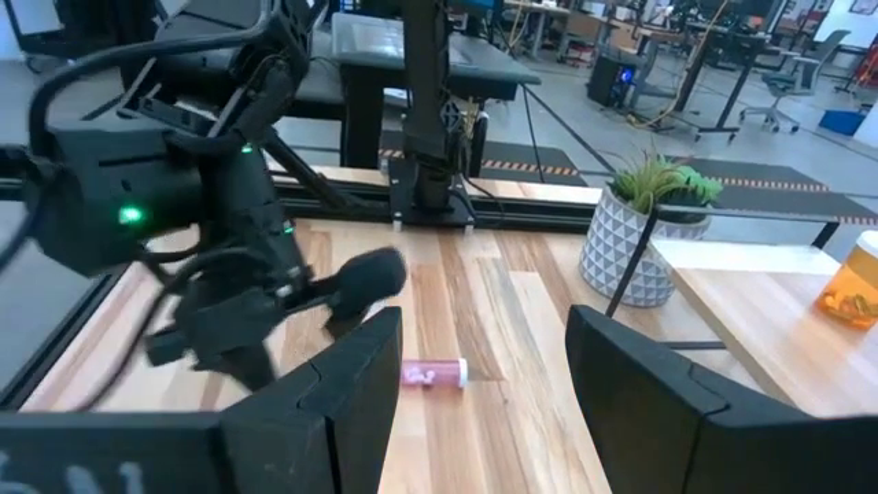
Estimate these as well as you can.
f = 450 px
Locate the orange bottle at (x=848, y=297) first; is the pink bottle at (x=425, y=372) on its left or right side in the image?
left
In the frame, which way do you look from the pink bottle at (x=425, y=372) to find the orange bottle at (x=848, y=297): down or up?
up
